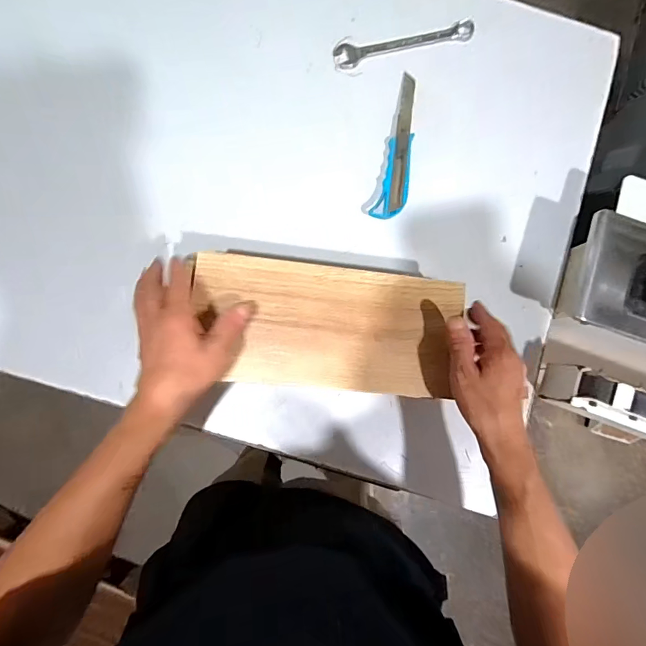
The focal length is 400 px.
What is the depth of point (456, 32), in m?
0.554
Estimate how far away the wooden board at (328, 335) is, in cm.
45.0
